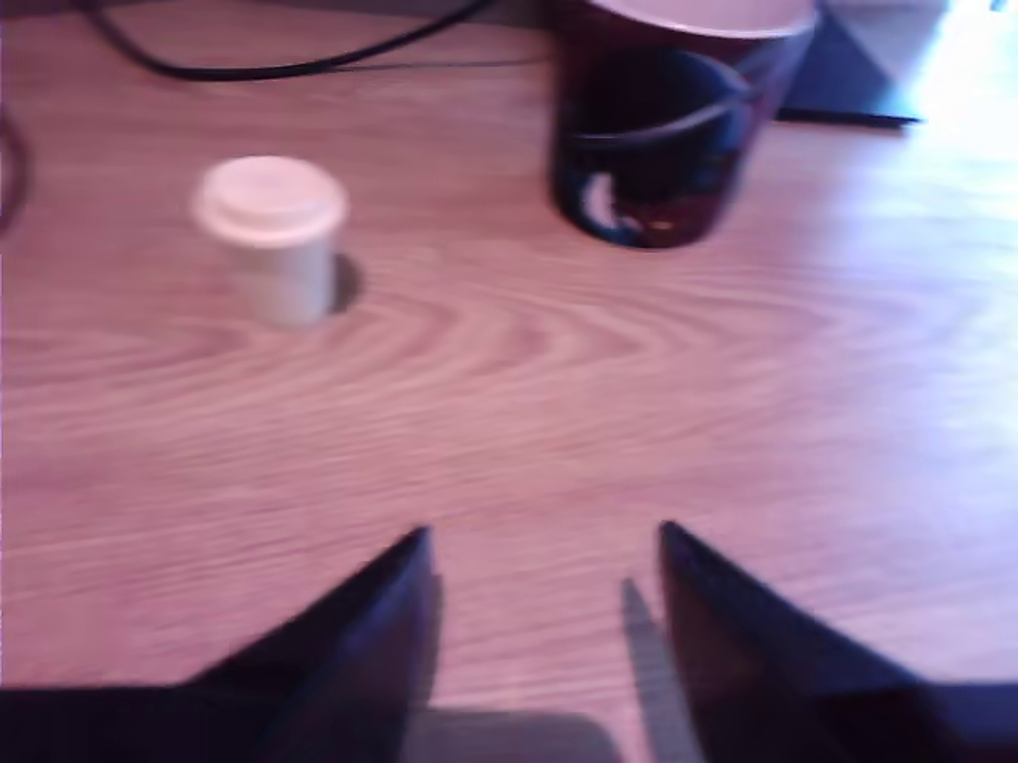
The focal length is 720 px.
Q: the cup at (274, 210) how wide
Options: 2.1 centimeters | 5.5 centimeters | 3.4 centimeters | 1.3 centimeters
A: 3.4 centimeters
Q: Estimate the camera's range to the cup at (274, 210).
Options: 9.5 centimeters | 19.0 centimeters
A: 19.0 centimeters
